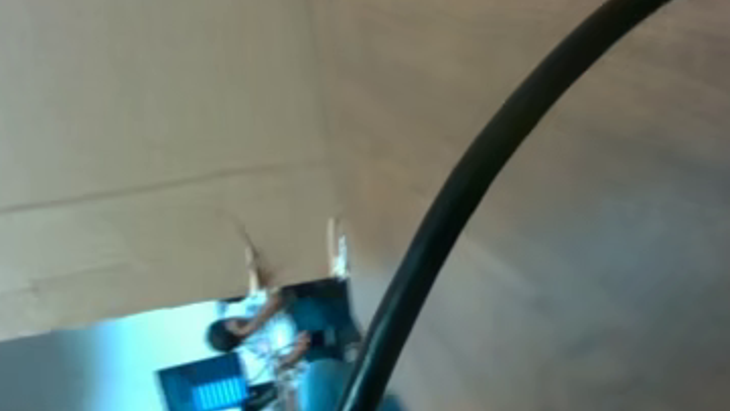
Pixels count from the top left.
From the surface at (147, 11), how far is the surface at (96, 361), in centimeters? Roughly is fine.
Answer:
~282 cm
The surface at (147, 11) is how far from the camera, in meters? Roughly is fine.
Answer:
It's about 0.67 m away.
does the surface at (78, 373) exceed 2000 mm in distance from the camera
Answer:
yes
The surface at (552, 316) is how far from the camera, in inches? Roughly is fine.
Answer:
Close to 12 in.
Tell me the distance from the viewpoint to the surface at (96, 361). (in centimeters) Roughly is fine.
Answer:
I'd say 309 cm.
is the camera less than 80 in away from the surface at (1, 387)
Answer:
no
